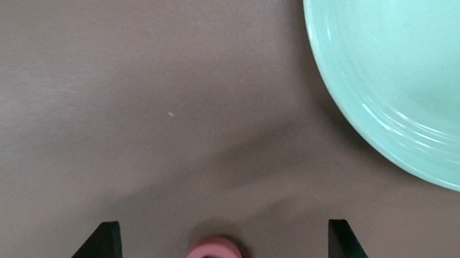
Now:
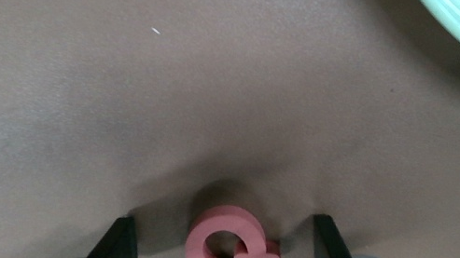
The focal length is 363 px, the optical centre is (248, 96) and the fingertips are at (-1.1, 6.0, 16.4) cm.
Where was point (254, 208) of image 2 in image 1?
[235, 240]
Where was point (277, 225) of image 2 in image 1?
[251, 253]
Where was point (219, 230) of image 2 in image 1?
[209, 254]
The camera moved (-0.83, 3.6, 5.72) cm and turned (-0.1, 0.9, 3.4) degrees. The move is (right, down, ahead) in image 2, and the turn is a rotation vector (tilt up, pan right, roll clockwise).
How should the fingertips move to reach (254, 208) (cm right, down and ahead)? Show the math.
In image 1: (235, 240)
Lens distortion: small
Without the rotation = (235, 240) rotated by (0.1, -0.9, -3.4) degrees = (238, 240)
Parallax in y = 240 - 208 = 32 px
Pixels from centre = 240 - 96 = 144 px
Depth = (focal length * move down - pixels from centre * move ahead) / parallax = (363 * 3.6 - 144 * 5.72) / 32 = (1306.8 - 823.68) / 32 = 483.12 / 32 = 15.1 cm
Right of the camera = (x - centre x) * depth / focal length = (254 - 248) * 15.1 / 363 = 0.2 cm
Down from the camera = (y - centre y) * depth / focal length = (208 - 96) * 15.1 / 363 = 4.7 cm
From the fingertips = (right, down, depth) - fingertips = (0.2, 4.7, 15.1) - (-1.1, 6.0, 16.4) = (1.3, -1.3, -1.3) cm
Between the fingers? maybe
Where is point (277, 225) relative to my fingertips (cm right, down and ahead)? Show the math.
In image 1: (251, 253)
Lens distortion: small
Without the rotation = (251, 253) rotated by (0.1, -0.9, -3.4) degrees = (255, 252)
Parallax in y = 252 - 225 = 27 px
Pixels from centre = 252 - 96 = 156 px
Depth = (focal length * move down - pixels from centre * move ahead) / parallax = (363 * 3.6 - 156 * 5.72) / 27 = (1306.8 - 892.32) / 27 = 414.48 / 27 = 15.4 cm
Right of the camera = (x - centre x) * depth / focal length = (277 - 248) * 15.4 / 363 = 1.2 cm
Down from the camera = (y - centre y) * depth / focal length = (225 - 96) * 15.4 / 363 = 5.5 cm
From the fingertips = (right, down, depth) - fingertips = (1.2, 5.5, 15.4) - (-1.1, 6.0, 16.4) = (2.3, -0.5, -1.0) cm
Between the fingers? maybe
